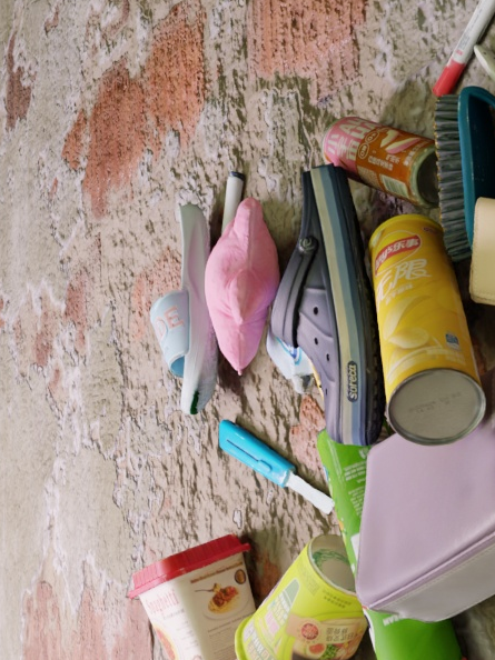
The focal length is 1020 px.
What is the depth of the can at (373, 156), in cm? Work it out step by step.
Edge pixels: (322, 140), (436, 176)
Actual span parallel to the image plane: about 10.7 cm
Apparent span = sqrt((436 - 322)^2 + (176 - 140)^2) = 120 px
Depth = focal length * actual span / apparent span = 1020 * 10.7 / 120 = 91.0 cm
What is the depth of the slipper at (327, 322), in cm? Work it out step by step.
Edge pixels: (304, 170), (343, 443)
Actual span parallel to the image plane: about 23.6 cm
Apparent span = sqrt((343 - 304)^2 + (443 - 170)^2) = 276 px
Depth = focal length * actual span / apparent span = 1020 * 23.6 / 276 = 87.2 cm
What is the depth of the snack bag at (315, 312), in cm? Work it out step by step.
Edge pixels: (307, 204), (331, 397)
Actual span parallel to the image plane: about 19.4 cm
Apparent span = sqrt((331 - 307)^2 + (397 - 204)^2) = 194 px
Depth = focal length * actual span / apparent span = 1020 * 19.4 / 194 = 102.0 cm
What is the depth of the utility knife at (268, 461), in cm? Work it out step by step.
Edge pixels: (218, 429), (333, 505)
Actual span parallel to the image plane: about 14.5 cm
Apparent span = sqrt((333 - 218)^2 + (505 - 429)^2) = 138 px
Depth = focal length * actual span / apparent span = 1020 * 14.5 / 138 = 107.2 cm
